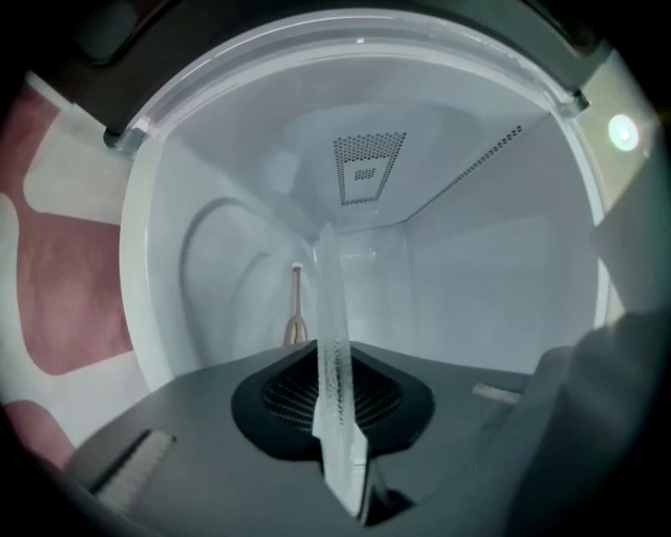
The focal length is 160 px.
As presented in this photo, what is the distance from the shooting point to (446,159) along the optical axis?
102 millimetres

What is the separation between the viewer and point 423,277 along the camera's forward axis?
22.8 cm

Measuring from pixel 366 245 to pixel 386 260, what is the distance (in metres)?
0.04

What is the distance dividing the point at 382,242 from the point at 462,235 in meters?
0.14

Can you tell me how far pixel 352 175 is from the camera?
0.471 ft

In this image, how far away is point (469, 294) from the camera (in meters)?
0.13

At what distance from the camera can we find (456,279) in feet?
0.50

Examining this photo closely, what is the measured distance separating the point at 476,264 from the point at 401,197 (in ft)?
0.40

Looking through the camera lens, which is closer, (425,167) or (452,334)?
(425,167)

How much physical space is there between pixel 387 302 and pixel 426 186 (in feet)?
0.63

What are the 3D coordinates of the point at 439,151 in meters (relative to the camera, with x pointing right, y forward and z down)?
(0.087, 0.096, -0.093)

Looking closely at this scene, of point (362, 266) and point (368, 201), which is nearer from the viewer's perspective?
point (368, 201)

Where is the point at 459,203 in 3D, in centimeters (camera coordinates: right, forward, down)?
(12.7, 12.6, -6.3)

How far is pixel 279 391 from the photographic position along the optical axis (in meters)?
0.07

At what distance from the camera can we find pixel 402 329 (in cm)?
26.0

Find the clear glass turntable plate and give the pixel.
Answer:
[330,315]

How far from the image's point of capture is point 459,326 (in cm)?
14.6

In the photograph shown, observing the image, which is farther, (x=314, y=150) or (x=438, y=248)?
(x=438, y=248)
